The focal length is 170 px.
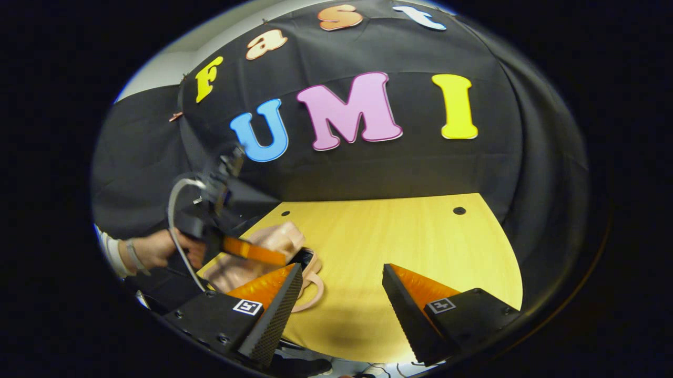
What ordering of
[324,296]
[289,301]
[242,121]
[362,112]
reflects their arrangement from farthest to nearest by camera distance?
[242,121] > [362,112] > [324,296] > [289,301]

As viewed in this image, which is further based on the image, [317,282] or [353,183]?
[353,183]

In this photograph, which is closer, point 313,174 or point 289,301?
point 289,301

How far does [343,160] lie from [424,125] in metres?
0.363

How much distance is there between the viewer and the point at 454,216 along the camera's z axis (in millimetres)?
541

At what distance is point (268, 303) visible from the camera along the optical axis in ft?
0.253

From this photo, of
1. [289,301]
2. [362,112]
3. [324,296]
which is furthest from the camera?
[362,112]

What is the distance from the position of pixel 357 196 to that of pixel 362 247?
0.309 metres

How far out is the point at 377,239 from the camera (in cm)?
55.9

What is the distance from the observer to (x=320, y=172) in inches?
29.37

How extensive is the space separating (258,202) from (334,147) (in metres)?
0.635

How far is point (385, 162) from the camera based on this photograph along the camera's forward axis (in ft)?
2.066

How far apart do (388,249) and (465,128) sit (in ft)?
1.870

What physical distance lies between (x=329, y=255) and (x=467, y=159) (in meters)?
0.671

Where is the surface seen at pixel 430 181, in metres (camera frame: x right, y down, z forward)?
(0.389, -0.061, 0.621)

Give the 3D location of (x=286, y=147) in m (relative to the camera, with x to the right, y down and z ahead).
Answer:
(-0.224, -0.235, 0.690)

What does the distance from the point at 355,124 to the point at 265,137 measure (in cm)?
41.3

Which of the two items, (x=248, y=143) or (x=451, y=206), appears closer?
(x=451, y=206)

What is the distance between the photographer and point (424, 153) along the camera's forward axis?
555mm

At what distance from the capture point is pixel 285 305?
86 mm

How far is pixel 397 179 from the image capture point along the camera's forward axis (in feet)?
2.174

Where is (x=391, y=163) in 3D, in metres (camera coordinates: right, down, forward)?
(0.215, -0.137, 0.623)

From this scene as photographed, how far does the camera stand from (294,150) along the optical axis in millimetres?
702
